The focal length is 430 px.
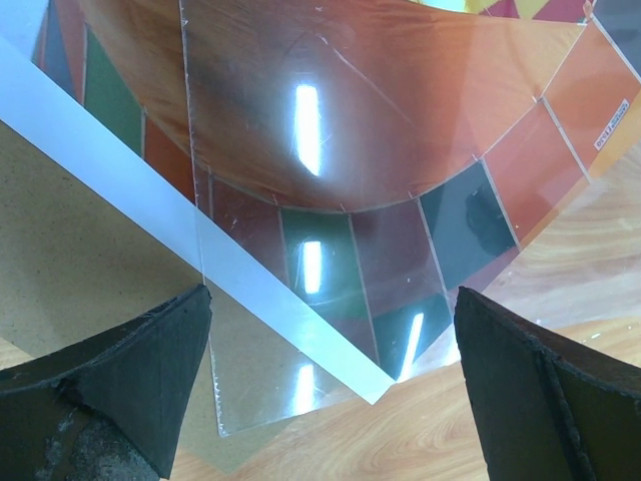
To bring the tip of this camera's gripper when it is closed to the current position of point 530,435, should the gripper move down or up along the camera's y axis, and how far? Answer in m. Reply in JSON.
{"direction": "down", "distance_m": 0.023}

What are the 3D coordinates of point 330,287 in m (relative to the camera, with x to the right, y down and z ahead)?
(0.004, 0.019, 0.175)

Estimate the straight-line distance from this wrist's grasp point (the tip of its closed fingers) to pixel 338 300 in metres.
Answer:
0.031

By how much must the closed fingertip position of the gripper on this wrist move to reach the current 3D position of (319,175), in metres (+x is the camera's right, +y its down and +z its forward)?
(-0.003, -0.042, 0.004)

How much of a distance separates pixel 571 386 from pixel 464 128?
0.118 m

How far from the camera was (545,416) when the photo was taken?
84mm

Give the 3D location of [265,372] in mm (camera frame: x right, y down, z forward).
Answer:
(-22, 54, 179)

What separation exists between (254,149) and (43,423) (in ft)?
0.316

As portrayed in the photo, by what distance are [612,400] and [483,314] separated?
0.055 metres

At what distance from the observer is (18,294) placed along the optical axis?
0.428 feet

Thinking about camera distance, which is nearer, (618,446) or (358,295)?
(618,446)

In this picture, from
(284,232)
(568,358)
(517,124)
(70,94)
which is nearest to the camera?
(568,358)

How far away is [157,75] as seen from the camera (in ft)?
0.398

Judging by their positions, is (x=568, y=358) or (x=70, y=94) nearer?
(x=568, y=358)

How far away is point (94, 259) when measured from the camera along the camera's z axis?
13.5 centimetres

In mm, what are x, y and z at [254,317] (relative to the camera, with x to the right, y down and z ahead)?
(-25, 29, 166)

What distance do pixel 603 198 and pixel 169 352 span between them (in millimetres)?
231

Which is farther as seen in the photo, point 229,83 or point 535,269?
point 535,269

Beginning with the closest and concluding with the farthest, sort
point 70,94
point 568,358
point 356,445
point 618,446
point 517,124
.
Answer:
1. point 618,446
2. point 568,358
3. point 70,94
4. point 517,124
5. point 356,445

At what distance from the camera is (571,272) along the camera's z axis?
0.245m

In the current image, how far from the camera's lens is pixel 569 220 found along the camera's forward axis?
0.225m

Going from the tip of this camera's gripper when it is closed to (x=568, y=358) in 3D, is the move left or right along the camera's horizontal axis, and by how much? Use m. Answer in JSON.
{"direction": "right", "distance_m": 0.047}

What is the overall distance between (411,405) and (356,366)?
0.057 meters

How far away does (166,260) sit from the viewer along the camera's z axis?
0.144 m

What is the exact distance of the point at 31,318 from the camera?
13.5 centimetres

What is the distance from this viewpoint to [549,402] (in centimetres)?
8.3

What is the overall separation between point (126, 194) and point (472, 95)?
128mm
